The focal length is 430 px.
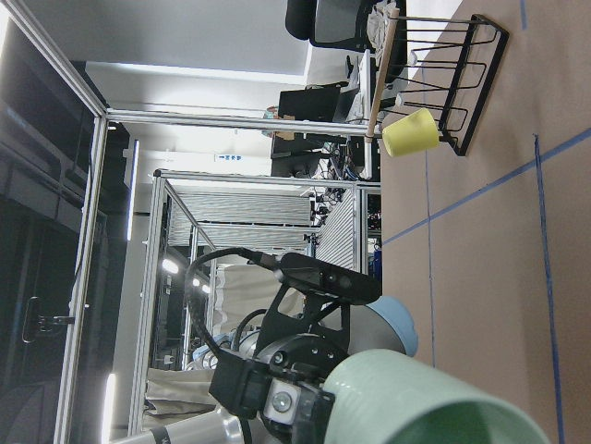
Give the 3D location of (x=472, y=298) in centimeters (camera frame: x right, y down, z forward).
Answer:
(31.8, 14.1, 77.3)

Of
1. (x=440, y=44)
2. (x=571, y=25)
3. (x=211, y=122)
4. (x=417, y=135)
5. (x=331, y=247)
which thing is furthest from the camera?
(x=331, y=247)

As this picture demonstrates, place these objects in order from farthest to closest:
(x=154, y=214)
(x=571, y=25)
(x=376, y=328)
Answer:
(x=154, y=214)
(x=571, y=25)
(x=376, y=328)

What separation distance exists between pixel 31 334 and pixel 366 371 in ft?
4.24

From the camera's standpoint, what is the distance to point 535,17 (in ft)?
2.00

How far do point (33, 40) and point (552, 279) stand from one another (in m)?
1.17

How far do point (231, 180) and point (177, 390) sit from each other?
93.2 centimetres

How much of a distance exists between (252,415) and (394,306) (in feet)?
0.79

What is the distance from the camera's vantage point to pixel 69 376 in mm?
1215

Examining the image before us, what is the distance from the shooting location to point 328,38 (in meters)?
3.09

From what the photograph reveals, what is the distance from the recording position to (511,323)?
2.125 ft

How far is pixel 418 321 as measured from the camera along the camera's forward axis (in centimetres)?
104.2

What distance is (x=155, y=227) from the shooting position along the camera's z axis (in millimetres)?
1930

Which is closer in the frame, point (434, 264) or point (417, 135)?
point (417, 135)

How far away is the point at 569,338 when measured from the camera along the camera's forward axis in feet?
1.72

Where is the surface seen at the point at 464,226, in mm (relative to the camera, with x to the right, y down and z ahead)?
(320, 10, 812)

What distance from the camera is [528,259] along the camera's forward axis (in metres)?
0.61

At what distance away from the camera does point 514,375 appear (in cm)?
63.5

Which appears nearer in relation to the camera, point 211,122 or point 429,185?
point 429,185

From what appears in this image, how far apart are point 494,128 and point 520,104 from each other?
0.08 metres

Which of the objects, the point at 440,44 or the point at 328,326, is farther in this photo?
the point at 440,44

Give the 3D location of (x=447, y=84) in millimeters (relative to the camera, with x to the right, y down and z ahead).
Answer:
(321, -289, 909)

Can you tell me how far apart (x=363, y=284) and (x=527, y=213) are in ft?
1.30
